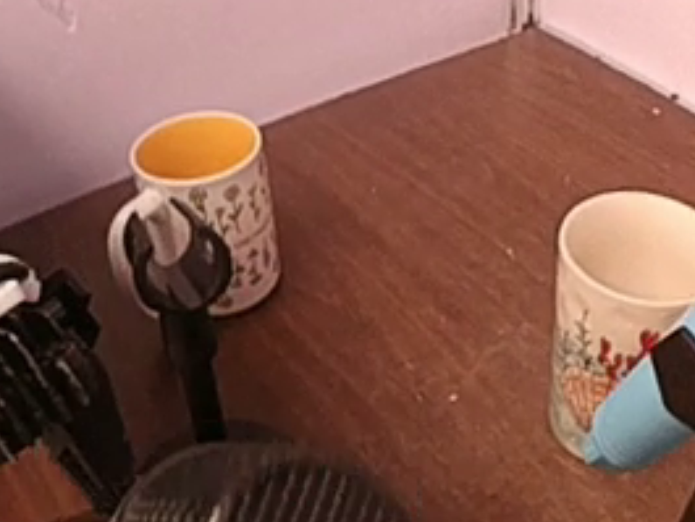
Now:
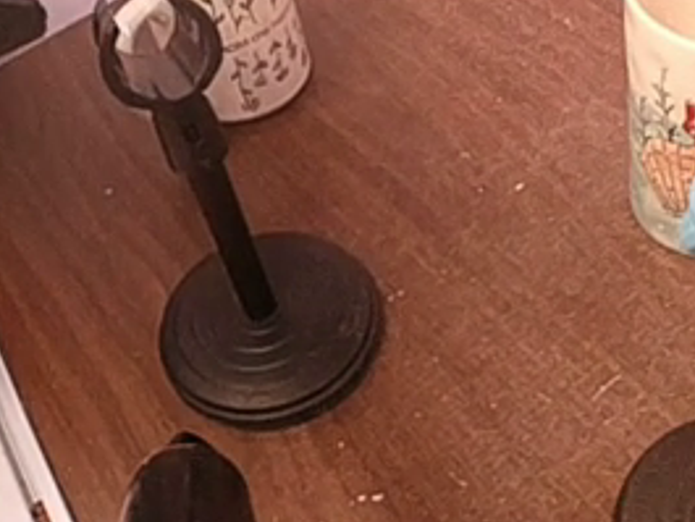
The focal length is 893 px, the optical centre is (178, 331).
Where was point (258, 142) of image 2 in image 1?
[227, 337]
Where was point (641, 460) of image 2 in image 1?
out of view
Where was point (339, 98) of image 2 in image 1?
[302, 304]
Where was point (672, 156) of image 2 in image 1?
[587, 381]
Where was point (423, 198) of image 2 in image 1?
[369, 401]
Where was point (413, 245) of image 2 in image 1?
[356, 441]
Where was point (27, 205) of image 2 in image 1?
hidden
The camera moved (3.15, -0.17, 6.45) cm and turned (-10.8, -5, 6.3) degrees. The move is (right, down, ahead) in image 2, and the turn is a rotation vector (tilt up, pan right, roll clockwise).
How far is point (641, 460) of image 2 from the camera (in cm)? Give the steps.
Match in image 1: out of view, so can't triangulate
Depth ≈ 33.8 cm
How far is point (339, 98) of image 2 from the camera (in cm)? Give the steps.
Match in image 1: (302, 304)
Lens distortion: too large to triangulate
Depth ≈ 53.4 cm
